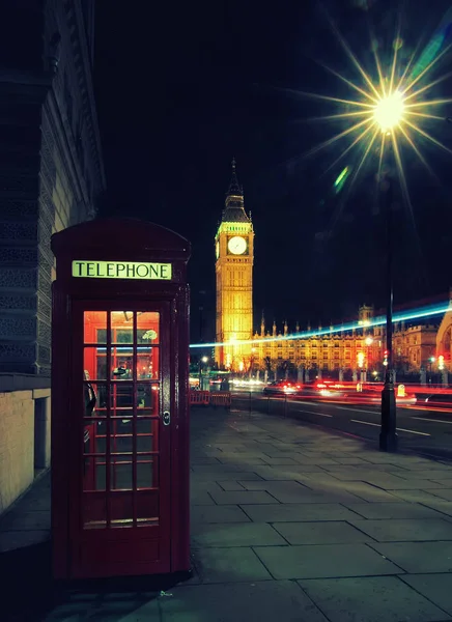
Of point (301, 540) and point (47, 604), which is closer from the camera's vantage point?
point (47, 604)

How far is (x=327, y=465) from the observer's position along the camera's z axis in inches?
449

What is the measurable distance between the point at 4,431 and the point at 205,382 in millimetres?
29893

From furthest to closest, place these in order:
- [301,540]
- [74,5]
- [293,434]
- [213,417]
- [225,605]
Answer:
[213,417] → [293,434] → [74,5] → [301,540] → [225,605]

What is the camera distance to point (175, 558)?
212 inches

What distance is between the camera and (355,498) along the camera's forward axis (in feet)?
27.9

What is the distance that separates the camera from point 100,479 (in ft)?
17.5

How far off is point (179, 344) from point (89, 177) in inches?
689

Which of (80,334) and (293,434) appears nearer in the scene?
(80,334)

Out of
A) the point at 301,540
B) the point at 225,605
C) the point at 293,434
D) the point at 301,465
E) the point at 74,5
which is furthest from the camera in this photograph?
the point at 293,434

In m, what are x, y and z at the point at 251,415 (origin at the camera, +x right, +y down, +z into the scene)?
(1.02, 4.19, 25.42)

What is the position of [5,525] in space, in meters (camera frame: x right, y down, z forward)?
(-2.48, 2.41, 7.10)

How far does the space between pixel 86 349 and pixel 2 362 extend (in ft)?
19.2

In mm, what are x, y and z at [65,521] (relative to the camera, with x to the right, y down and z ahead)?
(-1314, 1731, 5180)

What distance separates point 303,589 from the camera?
4.93 meters

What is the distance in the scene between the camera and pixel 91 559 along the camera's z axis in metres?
5.27

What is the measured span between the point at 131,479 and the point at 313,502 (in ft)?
12.0

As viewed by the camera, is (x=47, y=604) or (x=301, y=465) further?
(x=301, y=465)

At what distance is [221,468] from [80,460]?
6361mm

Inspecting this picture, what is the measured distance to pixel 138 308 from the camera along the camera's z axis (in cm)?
533

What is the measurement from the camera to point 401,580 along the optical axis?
5.18 meters

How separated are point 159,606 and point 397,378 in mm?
75911

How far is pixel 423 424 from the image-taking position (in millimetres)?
20953
